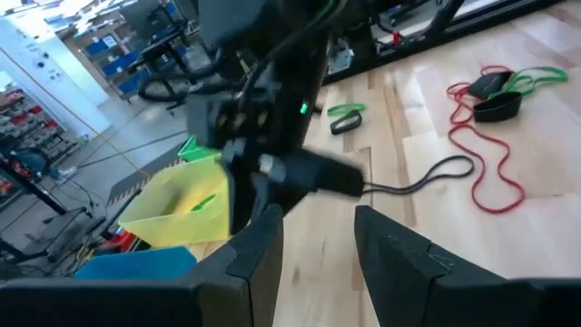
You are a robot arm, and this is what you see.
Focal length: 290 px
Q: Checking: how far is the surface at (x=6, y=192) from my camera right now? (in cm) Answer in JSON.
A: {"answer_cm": 355.8}
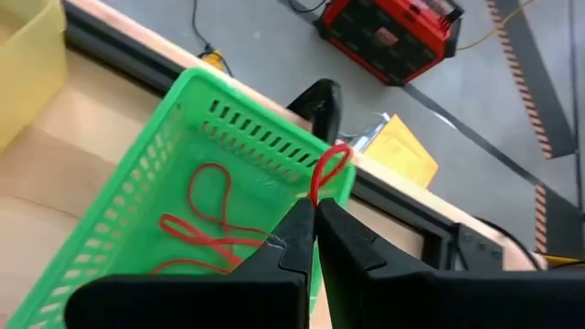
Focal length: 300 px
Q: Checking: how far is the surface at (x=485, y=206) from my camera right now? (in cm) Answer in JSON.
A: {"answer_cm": 161.5}
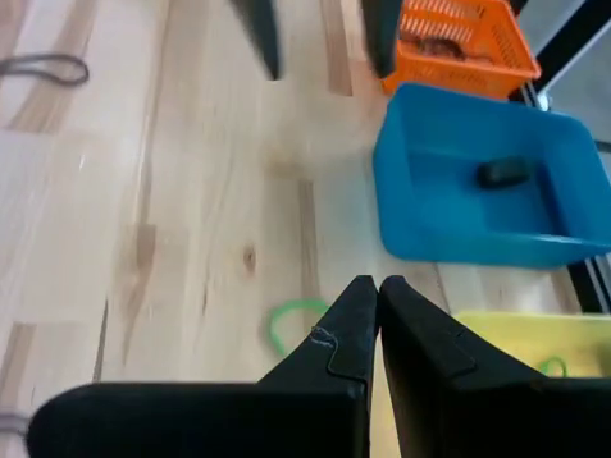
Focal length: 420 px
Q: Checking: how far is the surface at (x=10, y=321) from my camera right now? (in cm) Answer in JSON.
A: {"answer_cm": 24.1}
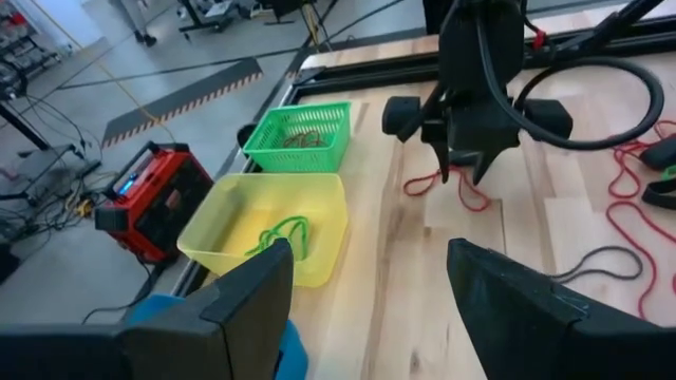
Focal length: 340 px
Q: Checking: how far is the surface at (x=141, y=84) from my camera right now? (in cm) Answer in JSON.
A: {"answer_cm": 354.4}
